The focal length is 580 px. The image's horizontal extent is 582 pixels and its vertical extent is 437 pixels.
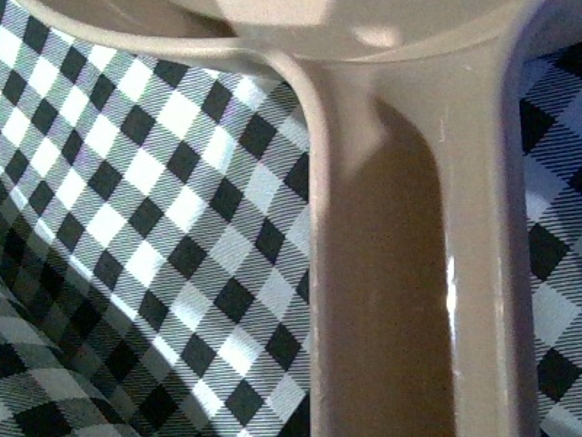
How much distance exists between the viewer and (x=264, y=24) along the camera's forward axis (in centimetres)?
18.1

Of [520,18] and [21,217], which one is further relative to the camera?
[21,217]

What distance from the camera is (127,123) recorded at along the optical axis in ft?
0.671

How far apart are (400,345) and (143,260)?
12.9 centimetres

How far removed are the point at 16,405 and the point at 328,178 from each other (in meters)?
0.111

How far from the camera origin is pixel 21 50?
0.236 metres

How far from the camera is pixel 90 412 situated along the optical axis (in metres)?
0.156

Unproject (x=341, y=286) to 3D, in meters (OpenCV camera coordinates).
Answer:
(0.007, 0.009, 0.078)

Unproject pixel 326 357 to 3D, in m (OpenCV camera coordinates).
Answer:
(0.005, 0.018, 0.075)

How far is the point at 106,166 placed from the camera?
0.677 feet

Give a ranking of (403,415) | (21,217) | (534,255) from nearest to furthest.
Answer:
(403,415) → (534,255) → (21,217)

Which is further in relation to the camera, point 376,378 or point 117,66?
point 117,66

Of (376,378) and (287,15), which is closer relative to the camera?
(376,378)

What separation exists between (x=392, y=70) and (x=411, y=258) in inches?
1.17

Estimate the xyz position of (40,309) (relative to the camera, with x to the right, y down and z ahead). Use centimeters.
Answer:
(-8.8, 3.3, 21.3)

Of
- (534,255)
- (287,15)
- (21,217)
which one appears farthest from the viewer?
(21,217)

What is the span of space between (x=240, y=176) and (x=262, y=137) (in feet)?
0.044

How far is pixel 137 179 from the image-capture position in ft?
0.650

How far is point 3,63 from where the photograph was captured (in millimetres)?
241

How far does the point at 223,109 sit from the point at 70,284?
0.081 m

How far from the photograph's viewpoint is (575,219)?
0.132 m

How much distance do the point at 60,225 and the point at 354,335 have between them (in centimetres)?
16.2

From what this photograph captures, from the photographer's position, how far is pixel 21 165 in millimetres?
228
